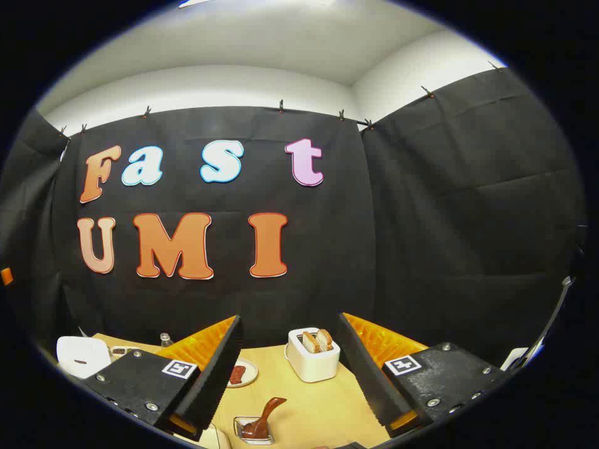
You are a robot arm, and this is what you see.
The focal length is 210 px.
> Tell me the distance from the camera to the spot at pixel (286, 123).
915 millimeters.
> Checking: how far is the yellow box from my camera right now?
Not found.
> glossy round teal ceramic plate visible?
No.
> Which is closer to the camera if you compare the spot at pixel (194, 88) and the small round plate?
The small round plate.
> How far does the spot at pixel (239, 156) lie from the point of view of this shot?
823 millimeters.
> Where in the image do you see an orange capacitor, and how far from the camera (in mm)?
Not in this picture.
